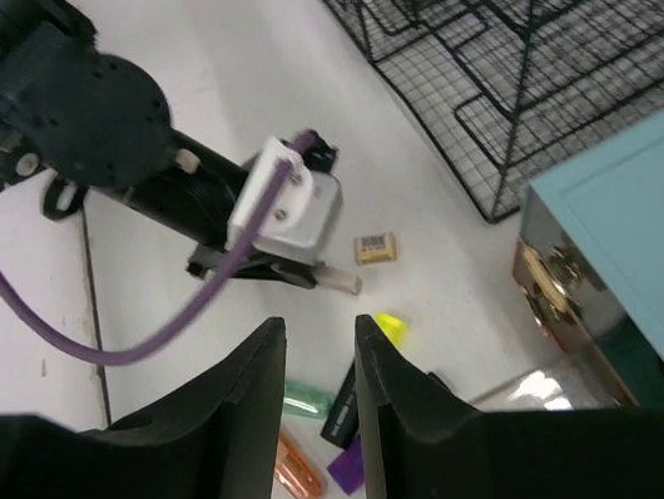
### distance camera the spot at 34,310
497mm

### The spot at 357,85 vs the spot at 634,261: is the first one farther from the camera? (yes/no)
Yes

### Distance from camera to the spot at 365,260: does it exceed 200mm? (yes/no)
Yes

### How far does the spot at 158,39 sit from the spot at 247,210?
472mm

### Estimate depth: the spot at 158,39.
607mm

